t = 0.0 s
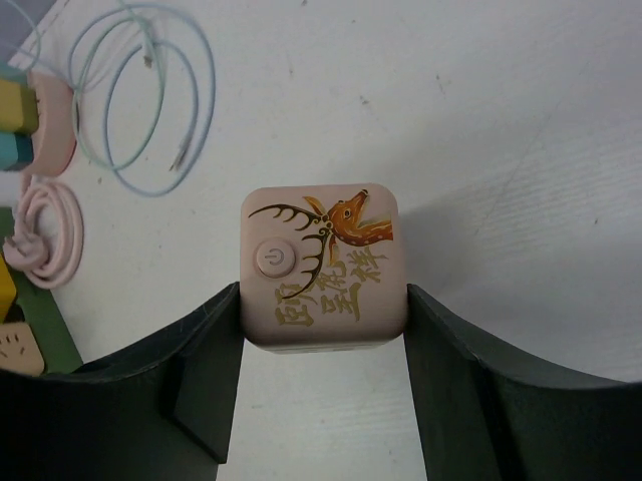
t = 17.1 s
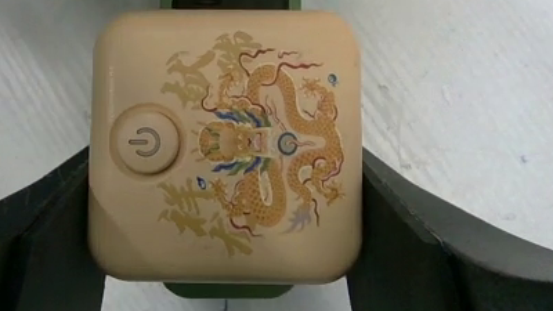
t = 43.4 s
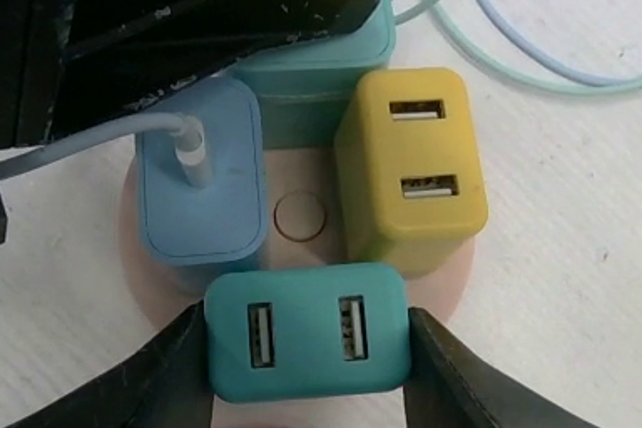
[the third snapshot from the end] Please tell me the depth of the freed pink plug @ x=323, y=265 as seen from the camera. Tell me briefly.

Along the camera's viewing axis, the freed pink plug @ x=323, y=265 is 12.8cm out.

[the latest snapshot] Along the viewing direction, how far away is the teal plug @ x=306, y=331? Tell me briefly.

The teal plug @ x=306, y=331 appears at a camera distance of 12.8cm.

